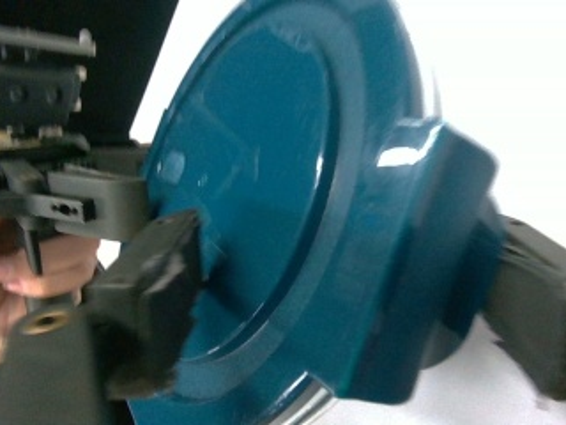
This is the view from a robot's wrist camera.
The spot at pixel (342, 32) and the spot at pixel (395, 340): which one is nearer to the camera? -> It's the spot at pixel (395, 340).
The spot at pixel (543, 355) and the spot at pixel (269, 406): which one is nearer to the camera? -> It's the spot at pixel (543, 355).
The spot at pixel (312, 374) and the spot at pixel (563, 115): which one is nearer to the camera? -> It's the spot at pixel (312, 374).
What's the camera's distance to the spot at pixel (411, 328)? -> Its depth is about 7.2cm.
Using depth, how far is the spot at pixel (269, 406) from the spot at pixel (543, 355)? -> Somewhere around 5.6cm.
